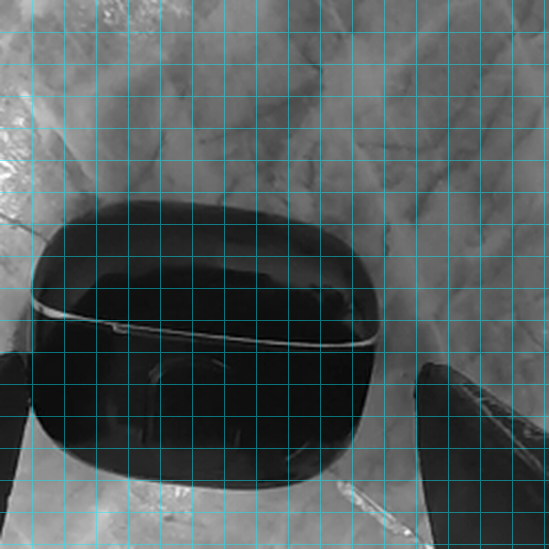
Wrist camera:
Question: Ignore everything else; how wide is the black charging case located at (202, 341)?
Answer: Roughly 5.2 cm

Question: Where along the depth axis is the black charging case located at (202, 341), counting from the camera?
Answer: Roughly 12.5 cm

